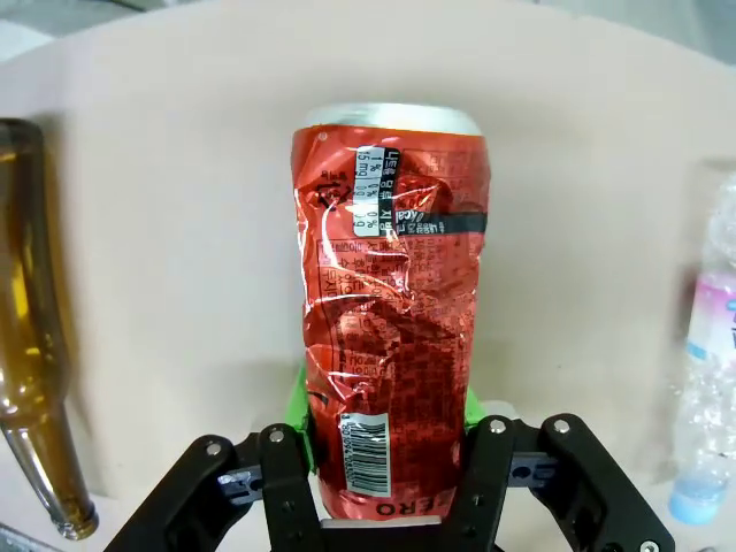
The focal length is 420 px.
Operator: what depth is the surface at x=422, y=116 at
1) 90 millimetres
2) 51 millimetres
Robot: 1
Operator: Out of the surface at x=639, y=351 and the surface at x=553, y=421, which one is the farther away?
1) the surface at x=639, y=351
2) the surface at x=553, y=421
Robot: 1
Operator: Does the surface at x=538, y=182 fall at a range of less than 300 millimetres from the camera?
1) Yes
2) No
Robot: 1
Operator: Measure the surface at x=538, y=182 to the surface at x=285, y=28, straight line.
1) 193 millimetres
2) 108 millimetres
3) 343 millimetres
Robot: 2
